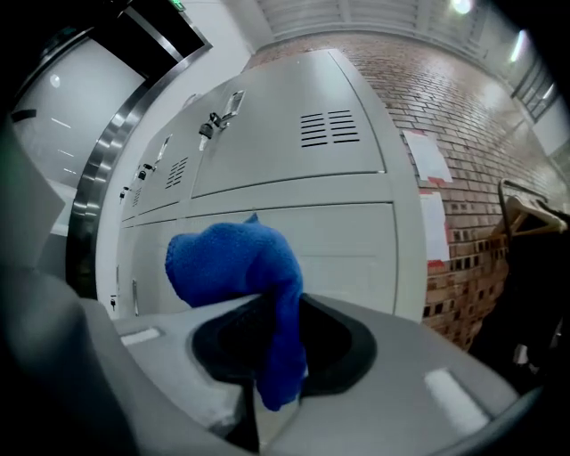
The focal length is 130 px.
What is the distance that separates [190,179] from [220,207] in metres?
0.110

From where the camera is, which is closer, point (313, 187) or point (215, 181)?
point (313, 187)

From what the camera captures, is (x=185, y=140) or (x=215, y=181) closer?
(x=215, y=181)

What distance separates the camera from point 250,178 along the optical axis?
156 mm

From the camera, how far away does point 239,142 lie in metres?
0.179

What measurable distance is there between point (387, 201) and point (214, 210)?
0.646 ft

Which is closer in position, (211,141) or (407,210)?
(407,210)

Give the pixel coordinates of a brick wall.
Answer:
(482,126)

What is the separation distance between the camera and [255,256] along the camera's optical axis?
0.090 m

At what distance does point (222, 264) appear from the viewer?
0.083m

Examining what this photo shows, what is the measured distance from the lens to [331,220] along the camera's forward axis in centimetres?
11.9

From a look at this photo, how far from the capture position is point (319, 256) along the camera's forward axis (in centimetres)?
11.6

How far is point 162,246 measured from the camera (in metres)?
0.194

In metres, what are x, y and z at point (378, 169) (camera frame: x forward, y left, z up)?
(0.113, -0.092, 0.057)

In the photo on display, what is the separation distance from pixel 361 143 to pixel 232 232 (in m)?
0.156

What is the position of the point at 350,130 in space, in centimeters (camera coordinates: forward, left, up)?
(13.0, -7.6, 11.4)

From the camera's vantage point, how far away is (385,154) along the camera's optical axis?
0.370 feet

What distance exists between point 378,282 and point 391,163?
0.117 meters
